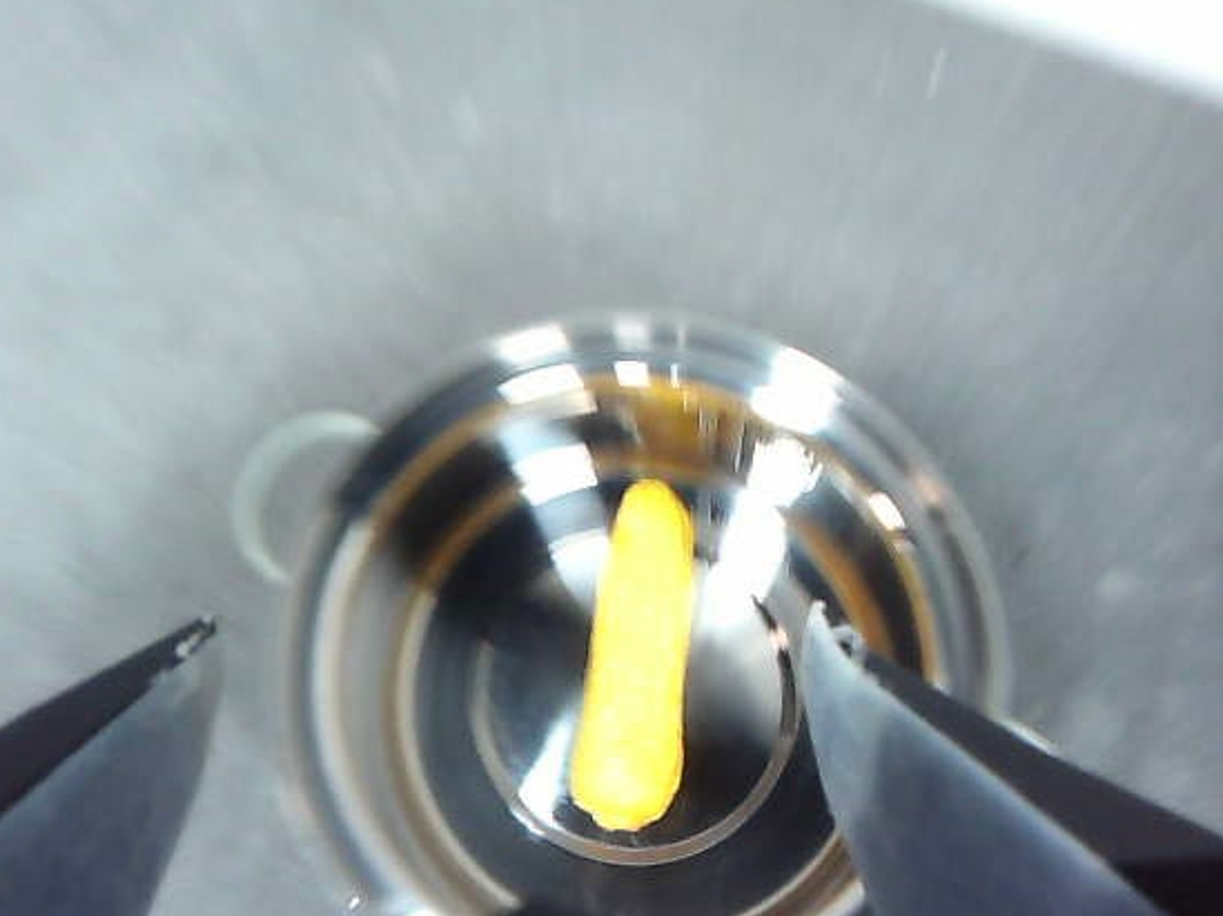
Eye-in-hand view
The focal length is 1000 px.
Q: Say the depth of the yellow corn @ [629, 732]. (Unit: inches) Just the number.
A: 14.3
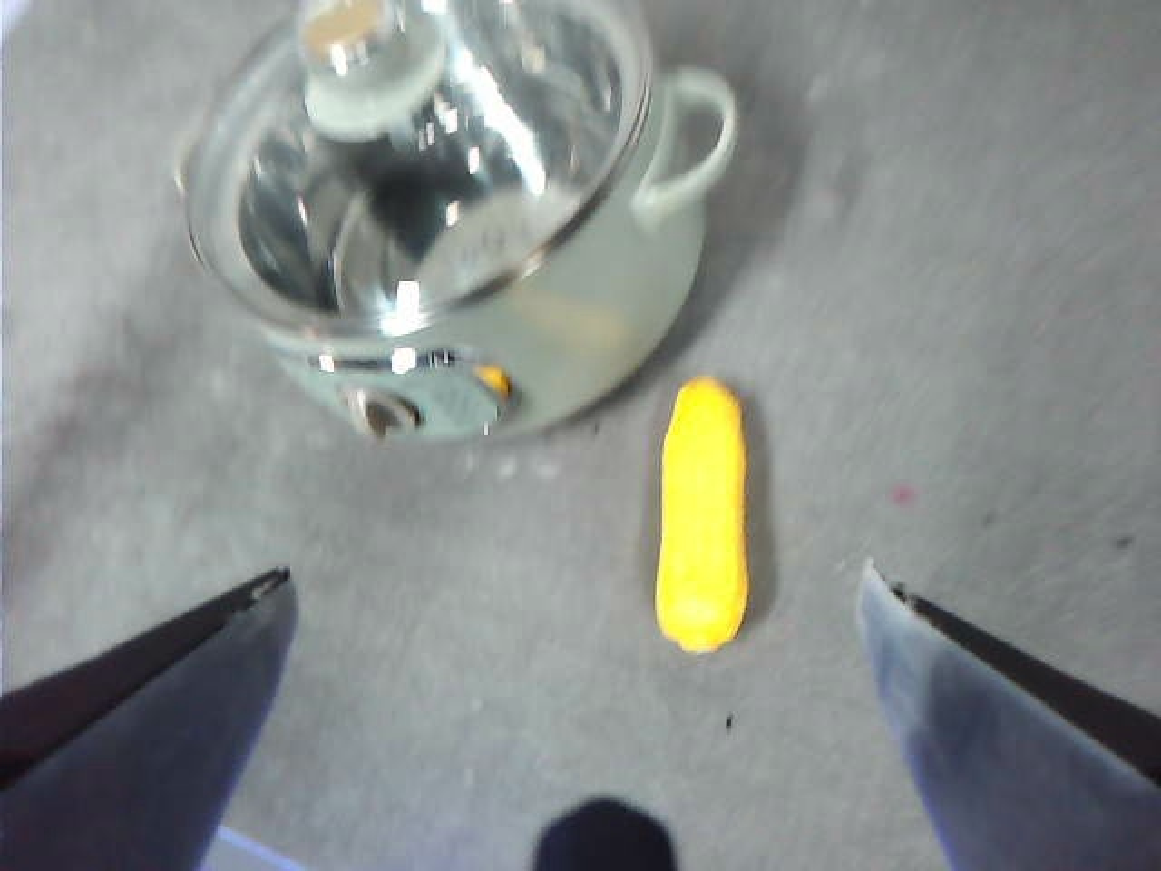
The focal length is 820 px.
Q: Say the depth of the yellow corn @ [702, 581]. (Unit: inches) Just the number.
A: 14.1
